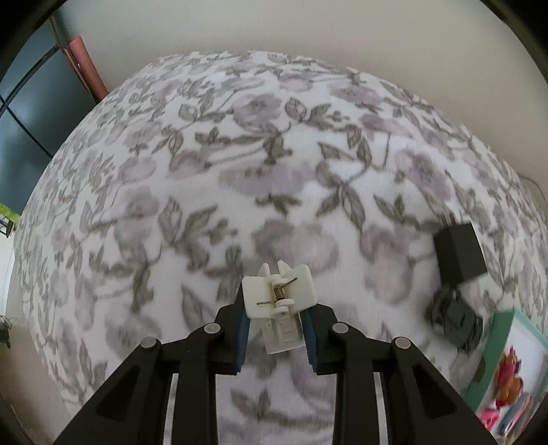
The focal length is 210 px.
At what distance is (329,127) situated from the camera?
0.205 metres

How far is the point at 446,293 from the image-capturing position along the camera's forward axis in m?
0.112

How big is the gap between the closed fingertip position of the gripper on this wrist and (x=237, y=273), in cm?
3.7

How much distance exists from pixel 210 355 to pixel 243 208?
12.9cm

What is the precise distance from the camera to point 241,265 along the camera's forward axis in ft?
0.519

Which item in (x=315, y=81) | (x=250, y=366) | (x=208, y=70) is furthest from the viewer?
(x=208, y=70)

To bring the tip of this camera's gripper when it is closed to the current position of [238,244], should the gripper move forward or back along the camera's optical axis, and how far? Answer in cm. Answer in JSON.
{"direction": "forward", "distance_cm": 3.4}

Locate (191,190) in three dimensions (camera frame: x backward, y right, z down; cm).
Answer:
(-17.7, -7.4, -4.0)

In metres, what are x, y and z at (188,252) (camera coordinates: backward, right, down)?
(-0.165, -0.070, 0.014)

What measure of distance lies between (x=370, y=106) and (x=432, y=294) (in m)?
0.235

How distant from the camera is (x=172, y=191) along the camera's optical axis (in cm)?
17.9

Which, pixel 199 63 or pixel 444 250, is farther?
pixel 199 63

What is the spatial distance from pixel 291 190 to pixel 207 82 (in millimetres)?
269

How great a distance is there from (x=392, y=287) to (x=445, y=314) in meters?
0.051

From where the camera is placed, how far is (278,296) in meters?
0.096

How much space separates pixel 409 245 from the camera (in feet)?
0.499

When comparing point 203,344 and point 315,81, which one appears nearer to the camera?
point 203,344

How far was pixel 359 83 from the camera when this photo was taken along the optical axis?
0.239 m

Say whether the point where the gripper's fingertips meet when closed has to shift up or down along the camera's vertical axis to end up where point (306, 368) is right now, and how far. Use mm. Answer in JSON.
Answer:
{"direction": "down", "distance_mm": 61}

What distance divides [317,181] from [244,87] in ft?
0.675

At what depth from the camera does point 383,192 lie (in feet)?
0.556

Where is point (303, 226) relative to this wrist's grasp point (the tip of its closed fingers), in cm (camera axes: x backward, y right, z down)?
(-3.5, 2.5, -4.1)

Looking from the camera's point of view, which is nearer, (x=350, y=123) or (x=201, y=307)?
(x=201, y=307)

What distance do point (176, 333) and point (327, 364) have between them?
0.423 feet

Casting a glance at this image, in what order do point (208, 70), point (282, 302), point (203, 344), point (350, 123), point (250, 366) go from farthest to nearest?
1. point (208, 70)
2. point (350, 123)
3. point (250, 366)
4. point (282, 302)
5. point (203, 344)

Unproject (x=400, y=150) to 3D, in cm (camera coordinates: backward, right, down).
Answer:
(-18.4, 13.8, -9.2)

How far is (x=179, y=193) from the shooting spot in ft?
0.585
